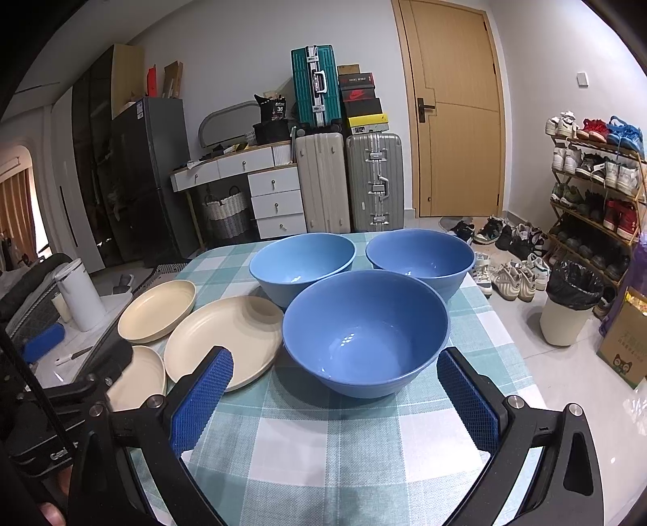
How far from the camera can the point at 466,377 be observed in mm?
81

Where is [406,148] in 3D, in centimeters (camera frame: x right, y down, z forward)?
(56.3, -104.2, 171.8)

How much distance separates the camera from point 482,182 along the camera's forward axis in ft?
5.939

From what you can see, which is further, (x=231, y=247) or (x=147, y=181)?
(x=147, y=181)

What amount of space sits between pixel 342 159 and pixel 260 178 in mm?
531

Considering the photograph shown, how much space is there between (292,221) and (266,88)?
3.713ft

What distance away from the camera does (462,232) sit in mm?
1456

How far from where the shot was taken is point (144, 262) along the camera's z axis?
176.3cm

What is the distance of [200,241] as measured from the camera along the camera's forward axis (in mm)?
1805

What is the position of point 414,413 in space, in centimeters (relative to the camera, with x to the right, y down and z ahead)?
(8.4, 14.1, 22.7)

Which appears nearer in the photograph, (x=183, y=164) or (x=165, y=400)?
(x=165, y=400)

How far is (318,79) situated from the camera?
1.132m

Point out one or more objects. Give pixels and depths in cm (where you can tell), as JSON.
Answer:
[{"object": "checked tablecloth", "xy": [324, 453], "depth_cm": 19.8}, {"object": "white bin", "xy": [565, 312]}, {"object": "white kettle", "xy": [79, 295]}]

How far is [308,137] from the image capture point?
4.264 feet

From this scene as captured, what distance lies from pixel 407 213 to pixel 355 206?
682mm

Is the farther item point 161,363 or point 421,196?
point 421,196

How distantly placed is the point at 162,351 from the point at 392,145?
58.02 inches

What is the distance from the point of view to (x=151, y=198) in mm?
1433
